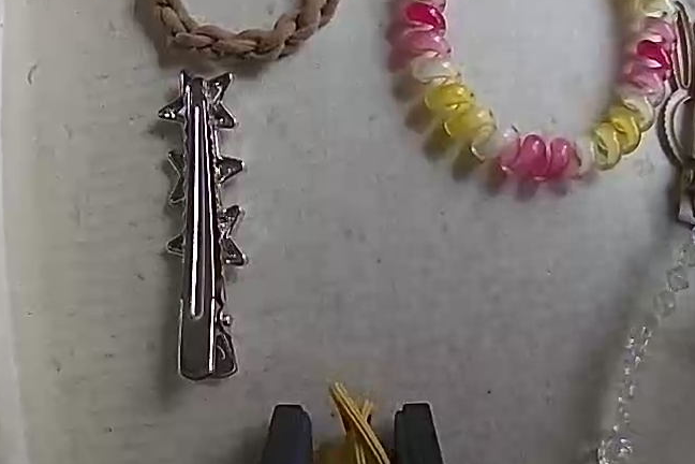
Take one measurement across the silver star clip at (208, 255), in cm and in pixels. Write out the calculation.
Physical size ≈ 6.3 cm
Edge pixels: (195, 75), (217, 379)
Size in the image = √((217 − 195)² + (379 − 75)²) = 305 px
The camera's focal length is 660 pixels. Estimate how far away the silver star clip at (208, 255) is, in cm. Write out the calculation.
Depth = focal length × physical size ÷ size in the image = 660 × 6.3 ÷ 305 = 13.6 cm
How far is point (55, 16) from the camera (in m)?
0.143
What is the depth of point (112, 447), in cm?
12.9
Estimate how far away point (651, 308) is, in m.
0.134
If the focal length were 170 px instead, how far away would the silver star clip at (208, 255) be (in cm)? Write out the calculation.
Depth = focal length × physical size ÷ size in the image = 170 × 6.3 ÷ 305 = 3.5 cm
